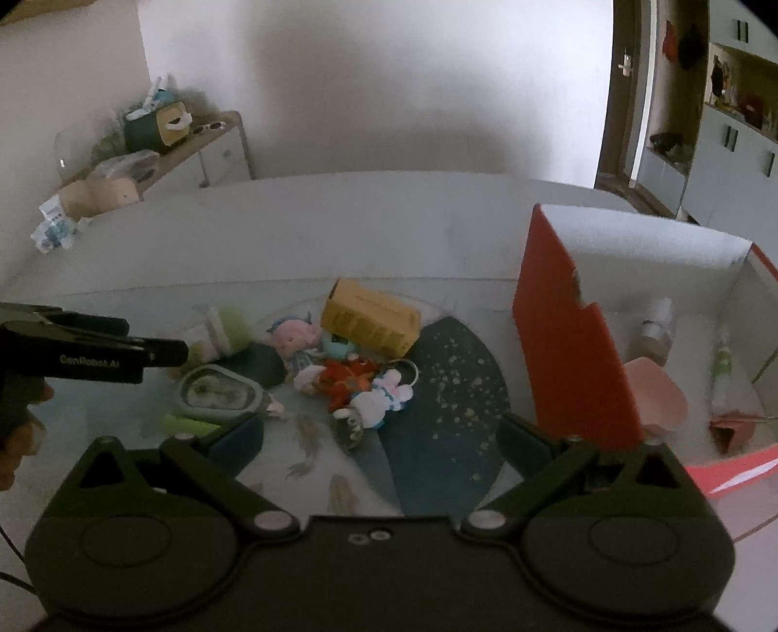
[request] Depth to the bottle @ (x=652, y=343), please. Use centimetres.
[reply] 22.3 cm
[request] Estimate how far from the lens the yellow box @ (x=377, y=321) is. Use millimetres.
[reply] 252 mm
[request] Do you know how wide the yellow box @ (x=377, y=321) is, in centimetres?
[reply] 4.2 cm
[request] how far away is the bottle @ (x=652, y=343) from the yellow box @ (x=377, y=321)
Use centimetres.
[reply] 21.4 cm
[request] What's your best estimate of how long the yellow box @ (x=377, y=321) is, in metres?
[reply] 0.069 m
